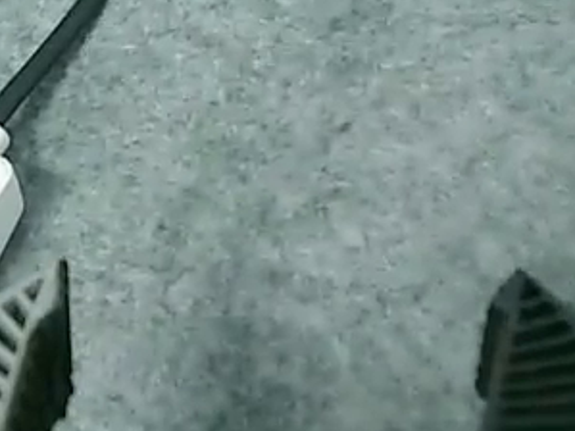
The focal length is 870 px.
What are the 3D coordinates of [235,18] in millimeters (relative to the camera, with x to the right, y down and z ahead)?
(-11, -45, 194)

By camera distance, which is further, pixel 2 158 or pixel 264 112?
pixel 264 112

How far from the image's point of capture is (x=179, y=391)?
16.4 centimetres

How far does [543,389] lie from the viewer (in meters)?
0.099

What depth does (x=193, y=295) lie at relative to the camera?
6.73 inches

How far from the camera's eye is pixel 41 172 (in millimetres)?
180

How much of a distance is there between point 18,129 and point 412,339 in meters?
0.092

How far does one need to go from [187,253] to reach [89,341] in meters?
0.026

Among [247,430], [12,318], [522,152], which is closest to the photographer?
[12,318]

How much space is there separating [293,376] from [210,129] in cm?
5.4

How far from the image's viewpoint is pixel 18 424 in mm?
92

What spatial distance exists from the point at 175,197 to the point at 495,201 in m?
0.063

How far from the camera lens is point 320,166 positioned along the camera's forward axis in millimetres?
181

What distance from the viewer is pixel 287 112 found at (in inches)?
7.31

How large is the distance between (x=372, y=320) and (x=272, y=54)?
0.062 metres

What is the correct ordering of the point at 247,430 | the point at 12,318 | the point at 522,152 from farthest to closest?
the point at 522,152 → the point at 247,430 → the point at 12,318

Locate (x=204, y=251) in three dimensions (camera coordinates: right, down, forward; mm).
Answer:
(-16, 7, 174)

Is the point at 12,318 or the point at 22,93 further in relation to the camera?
the point at 22,93

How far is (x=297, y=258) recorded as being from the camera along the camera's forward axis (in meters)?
0.174

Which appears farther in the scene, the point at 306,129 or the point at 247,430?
the point at 306,129

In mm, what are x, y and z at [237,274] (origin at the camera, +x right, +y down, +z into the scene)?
(-10, 12, 173)

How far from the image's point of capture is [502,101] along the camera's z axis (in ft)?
0.617

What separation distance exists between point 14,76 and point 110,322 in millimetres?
57
